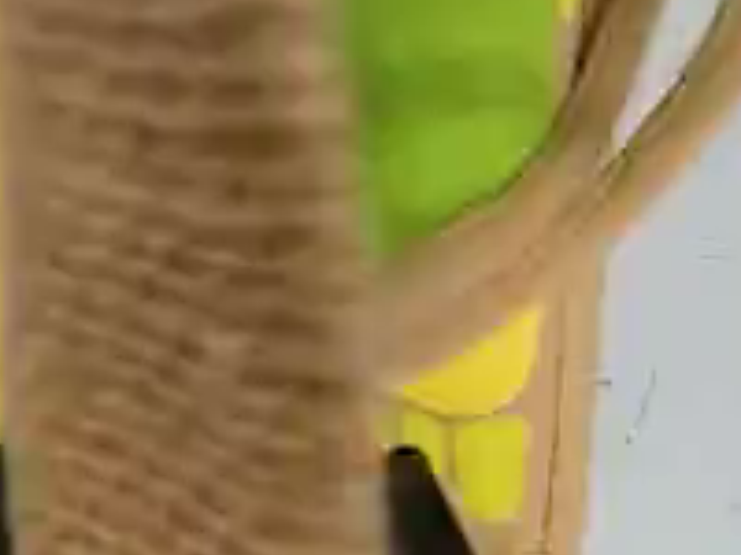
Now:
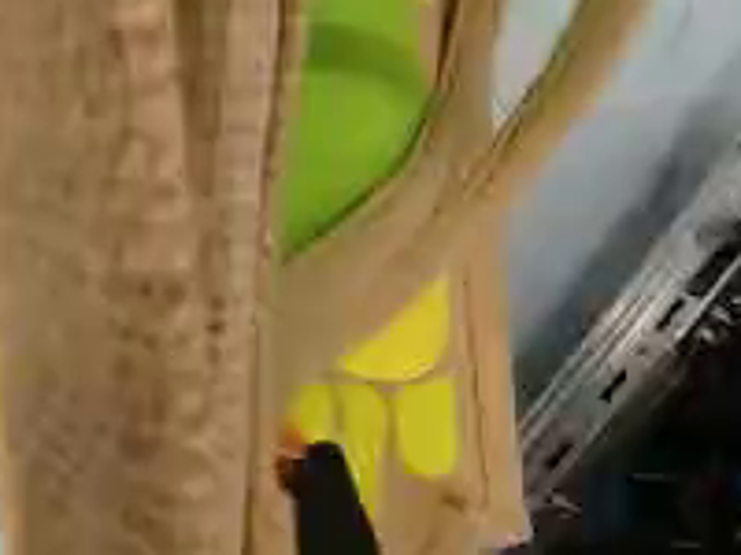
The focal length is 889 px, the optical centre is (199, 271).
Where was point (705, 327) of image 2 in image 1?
out of view
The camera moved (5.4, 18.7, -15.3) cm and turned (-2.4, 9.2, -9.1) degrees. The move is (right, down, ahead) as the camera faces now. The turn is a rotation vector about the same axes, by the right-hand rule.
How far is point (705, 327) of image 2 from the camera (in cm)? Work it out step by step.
Same point in image 1: out of view, so can't triangulate
Depth: about 48.0 cm
